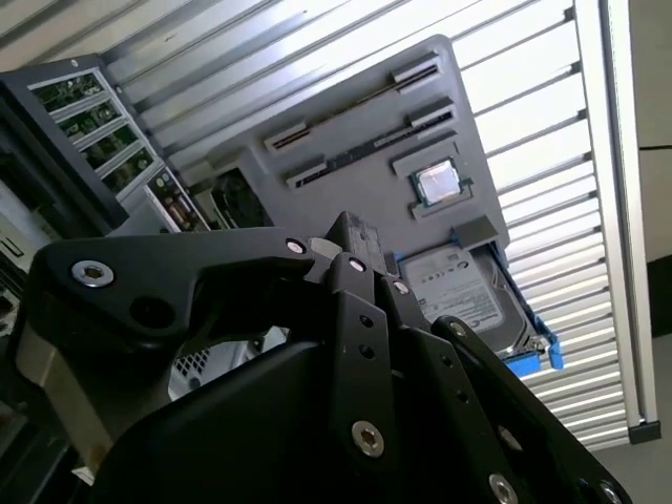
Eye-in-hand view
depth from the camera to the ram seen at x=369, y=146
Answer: 33.8cm
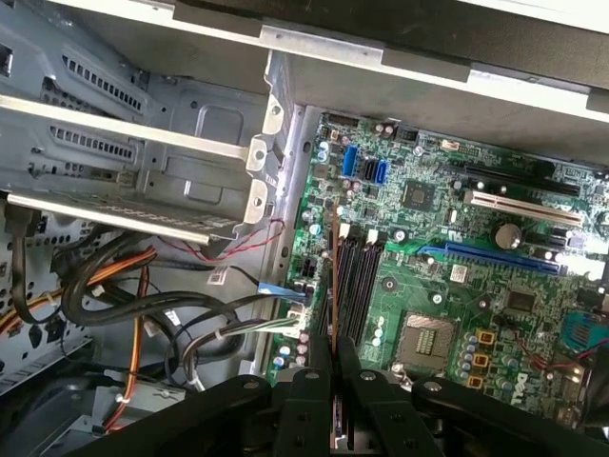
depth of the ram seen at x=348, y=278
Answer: 28.9cm
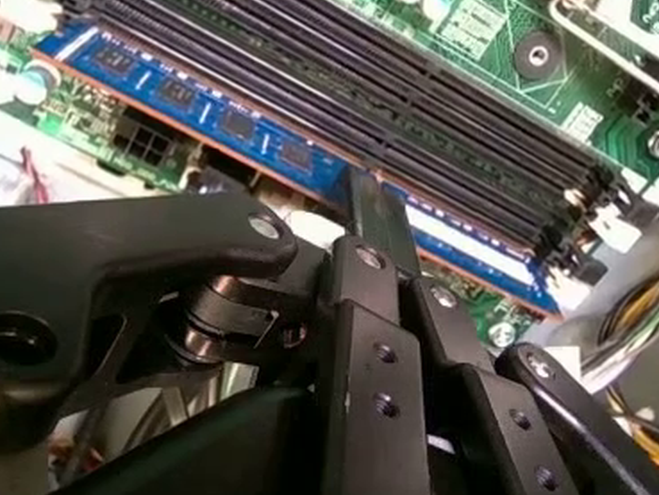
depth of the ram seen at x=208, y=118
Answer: 15.6cm
